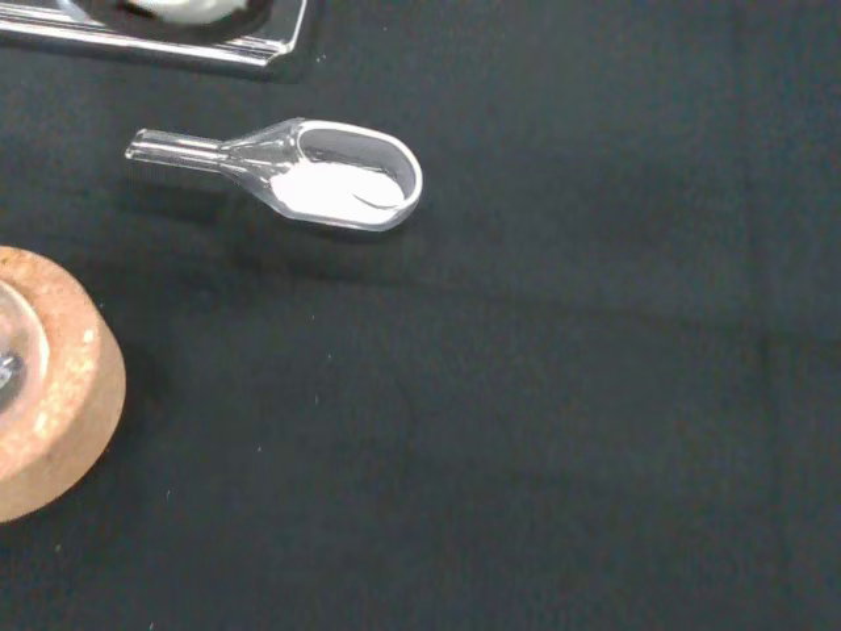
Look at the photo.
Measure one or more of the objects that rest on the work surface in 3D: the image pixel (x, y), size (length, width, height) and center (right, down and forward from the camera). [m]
clear glass weighing funnel: [333, 174], [0.108, 0.029, 0.022], [-0.054, -0.052, 0.287] m

